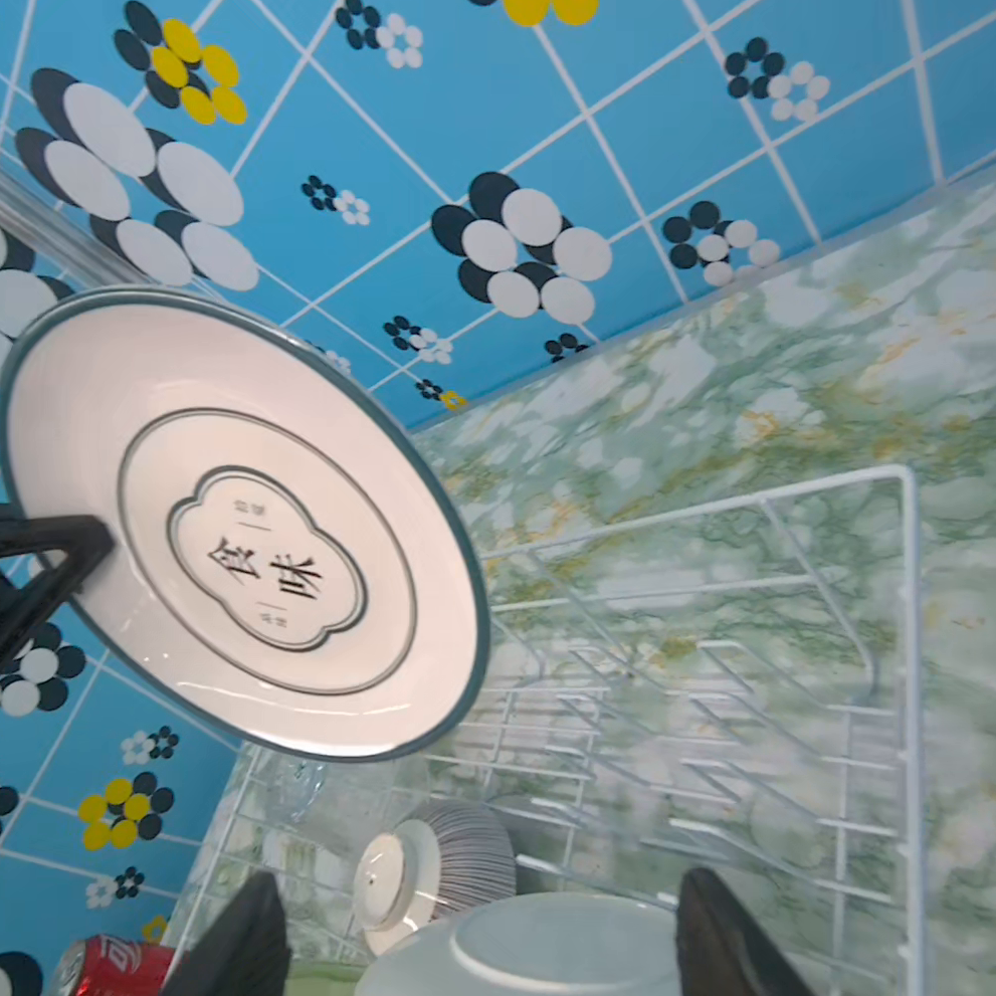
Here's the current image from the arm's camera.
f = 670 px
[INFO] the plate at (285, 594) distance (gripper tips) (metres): 0.162
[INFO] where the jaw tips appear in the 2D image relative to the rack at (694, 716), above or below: below
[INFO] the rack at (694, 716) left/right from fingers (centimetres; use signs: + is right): 13.0
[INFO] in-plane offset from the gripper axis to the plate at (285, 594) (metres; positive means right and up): (-0.066, -0.042)
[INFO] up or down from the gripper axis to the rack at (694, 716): down
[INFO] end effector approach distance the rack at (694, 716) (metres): 0.241
